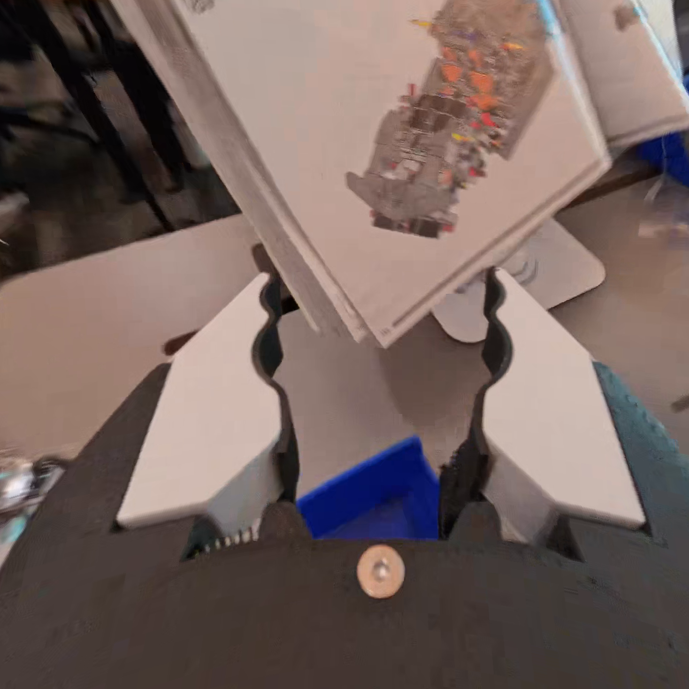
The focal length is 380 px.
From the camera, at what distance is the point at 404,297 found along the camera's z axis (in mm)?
201

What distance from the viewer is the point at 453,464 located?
0.317 meters

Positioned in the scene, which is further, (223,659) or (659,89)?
(659,89)

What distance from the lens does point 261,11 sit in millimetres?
151

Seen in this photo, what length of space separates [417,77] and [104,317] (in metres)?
0.398

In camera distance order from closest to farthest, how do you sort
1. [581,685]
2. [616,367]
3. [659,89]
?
[581,685] → [659,89] → [616,367]

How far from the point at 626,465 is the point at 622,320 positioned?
426mm

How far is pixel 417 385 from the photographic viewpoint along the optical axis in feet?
1.225

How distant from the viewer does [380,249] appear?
0.634 ft

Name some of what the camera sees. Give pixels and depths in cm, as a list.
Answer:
- blue bin (372, 487): 27.6 cm

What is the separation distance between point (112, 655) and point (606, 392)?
3.52 inches

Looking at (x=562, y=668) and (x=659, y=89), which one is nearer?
(x=562, y=668)

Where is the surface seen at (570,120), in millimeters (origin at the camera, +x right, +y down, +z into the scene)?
(139, -138, 205)

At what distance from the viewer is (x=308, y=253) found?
0.183 metres

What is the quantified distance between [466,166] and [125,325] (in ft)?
1.254

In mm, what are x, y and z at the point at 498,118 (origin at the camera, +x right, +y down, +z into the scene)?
(90, -132, 198)

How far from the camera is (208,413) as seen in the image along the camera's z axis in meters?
0.081

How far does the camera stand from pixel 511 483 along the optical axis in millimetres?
66
